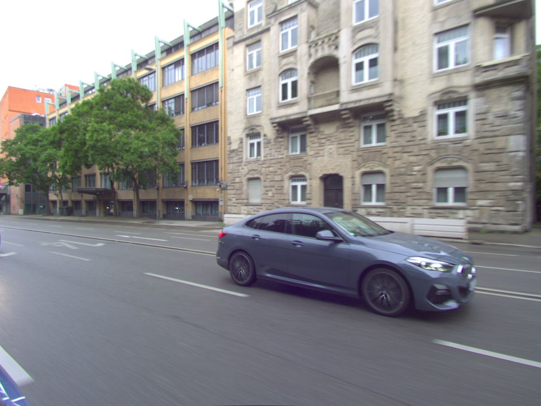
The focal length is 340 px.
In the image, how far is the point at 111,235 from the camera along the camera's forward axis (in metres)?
17.7

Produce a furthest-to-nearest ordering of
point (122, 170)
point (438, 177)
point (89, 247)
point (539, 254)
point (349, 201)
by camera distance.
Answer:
point (122, 170) > point (349, 201) > point (438, 177) > point (89, 247) > point (539, 254)

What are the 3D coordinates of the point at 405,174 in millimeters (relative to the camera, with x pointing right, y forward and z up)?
(7261, 18508, 1478)

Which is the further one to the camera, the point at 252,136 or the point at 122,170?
the point at 122,170

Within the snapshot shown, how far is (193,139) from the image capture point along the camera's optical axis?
38.6 meters

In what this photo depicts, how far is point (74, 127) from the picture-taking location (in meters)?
37.6

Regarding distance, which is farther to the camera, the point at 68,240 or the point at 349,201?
the point at 349,201

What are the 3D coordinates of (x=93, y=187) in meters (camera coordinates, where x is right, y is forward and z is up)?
(-29.98, 56.06, 2.54)

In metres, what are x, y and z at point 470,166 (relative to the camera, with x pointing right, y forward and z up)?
(9.61, 16.58, 1.69)

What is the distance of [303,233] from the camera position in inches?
216

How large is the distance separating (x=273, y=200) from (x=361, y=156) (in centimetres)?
713

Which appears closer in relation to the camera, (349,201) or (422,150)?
(422,150)

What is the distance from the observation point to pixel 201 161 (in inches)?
1455

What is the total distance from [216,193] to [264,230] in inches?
1188

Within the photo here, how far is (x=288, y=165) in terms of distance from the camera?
23.3 metres

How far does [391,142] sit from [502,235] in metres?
6.93

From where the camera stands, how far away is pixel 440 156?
1734cm

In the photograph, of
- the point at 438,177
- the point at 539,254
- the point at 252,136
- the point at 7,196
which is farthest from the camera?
the point at 7,196

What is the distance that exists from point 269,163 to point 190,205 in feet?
55.3

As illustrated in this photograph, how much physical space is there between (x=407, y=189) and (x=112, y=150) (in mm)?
25068

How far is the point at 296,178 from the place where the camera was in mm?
23306

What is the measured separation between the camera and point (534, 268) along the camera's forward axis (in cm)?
797

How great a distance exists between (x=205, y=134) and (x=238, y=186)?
15.9m
